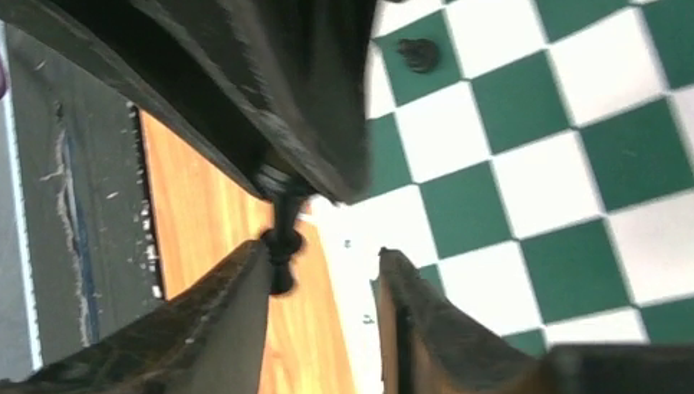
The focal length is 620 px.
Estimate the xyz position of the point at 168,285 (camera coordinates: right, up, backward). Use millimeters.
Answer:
(-106, -52, -367)

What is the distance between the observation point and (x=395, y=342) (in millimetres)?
92

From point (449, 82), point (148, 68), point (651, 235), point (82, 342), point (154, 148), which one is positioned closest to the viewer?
point (148, 68)

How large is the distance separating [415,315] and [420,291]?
13mm

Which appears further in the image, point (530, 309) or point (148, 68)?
point (530, 309)

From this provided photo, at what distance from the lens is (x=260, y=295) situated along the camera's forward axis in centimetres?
13.3

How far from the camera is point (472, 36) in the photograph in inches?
10.83

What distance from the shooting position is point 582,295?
0.249 metres

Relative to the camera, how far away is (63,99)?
41.7 centimetres

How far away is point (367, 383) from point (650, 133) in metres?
0.168

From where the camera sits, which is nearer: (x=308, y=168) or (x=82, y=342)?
(x=308, y=168)

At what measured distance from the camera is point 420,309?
0.325ft

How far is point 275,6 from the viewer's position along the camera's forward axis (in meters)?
0.102

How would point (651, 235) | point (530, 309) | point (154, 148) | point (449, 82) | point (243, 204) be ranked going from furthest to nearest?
point (154, 148) > point (243, 204) > point (449, 82) > point (530, 309) > point (651, 235)

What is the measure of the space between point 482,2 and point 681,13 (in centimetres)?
8.0

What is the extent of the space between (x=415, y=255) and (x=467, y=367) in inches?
8.35

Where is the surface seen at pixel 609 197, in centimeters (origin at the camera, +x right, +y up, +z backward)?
(10.4, 0.0, -24.4)

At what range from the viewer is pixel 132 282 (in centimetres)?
38.2

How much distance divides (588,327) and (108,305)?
28.8 cm

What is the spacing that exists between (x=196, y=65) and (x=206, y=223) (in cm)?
23.7

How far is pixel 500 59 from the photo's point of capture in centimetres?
26.8

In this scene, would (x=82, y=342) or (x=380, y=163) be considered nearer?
(x=380, y=163)

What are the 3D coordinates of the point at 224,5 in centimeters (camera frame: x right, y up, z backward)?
(-1.8, 2.9, -9.1)
